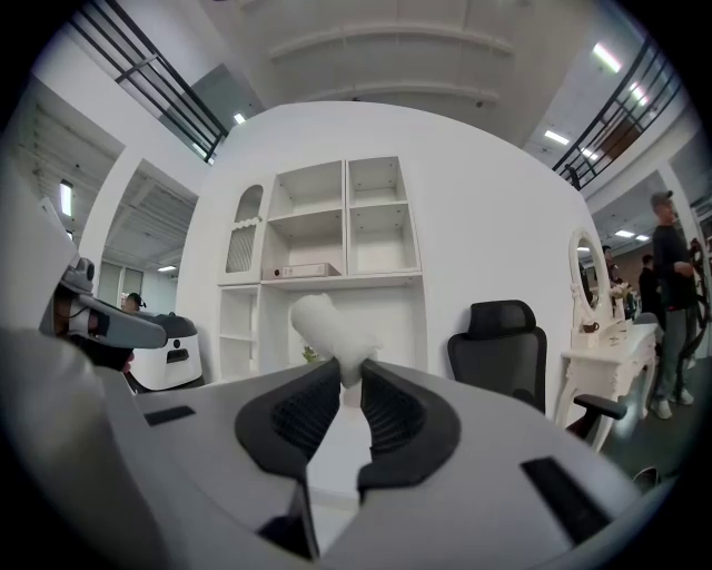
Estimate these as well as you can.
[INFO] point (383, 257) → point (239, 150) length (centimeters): 209.3
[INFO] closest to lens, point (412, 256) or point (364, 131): point (412, 256)
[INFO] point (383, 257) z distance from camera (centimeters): 91.9
